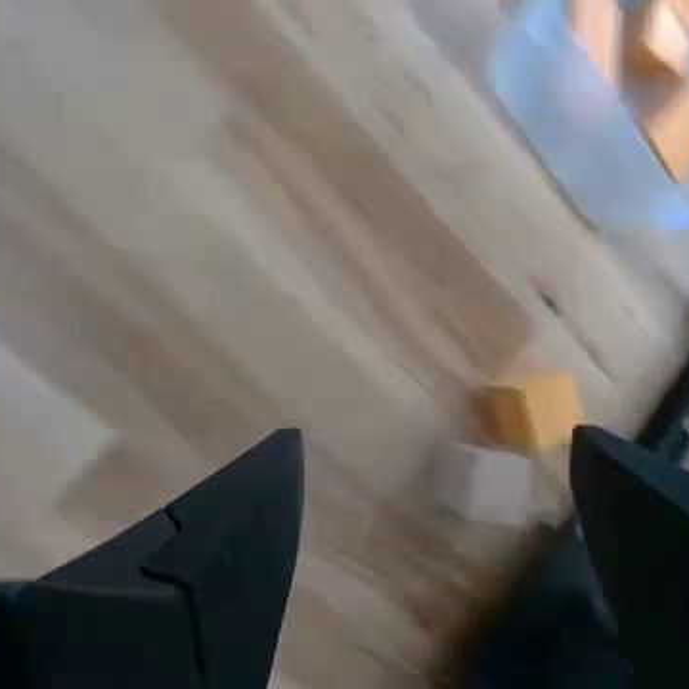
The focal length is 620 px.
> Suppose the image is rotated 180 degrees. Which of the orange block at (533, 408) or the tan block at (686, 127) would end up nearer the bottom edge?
the tan block
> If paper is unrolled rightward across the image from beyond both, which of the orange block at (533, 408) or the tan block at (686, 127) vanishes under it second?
the tan block
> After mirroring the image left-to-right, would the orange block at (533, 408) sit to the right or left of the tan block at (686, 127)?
right
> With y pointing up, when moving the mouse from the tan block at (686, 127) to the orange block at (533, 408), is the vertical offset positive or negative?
negative
